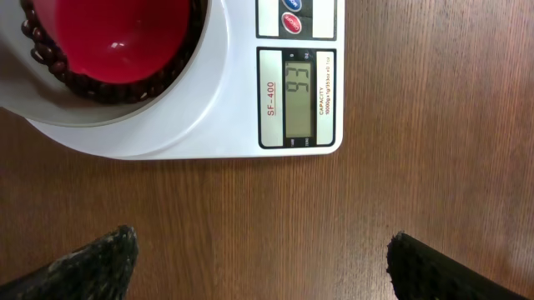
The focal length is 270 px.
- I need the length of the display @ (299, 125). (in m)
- 0.052 metres
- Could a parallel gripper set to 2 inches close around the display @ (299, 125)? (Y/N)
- Y
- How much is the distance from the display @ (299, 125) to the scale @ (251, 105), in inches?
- 1.4 inches
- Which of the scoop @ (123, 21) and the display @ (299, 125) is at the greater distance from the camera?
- the display
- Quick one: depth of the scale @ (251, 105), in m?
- 0.184 metres
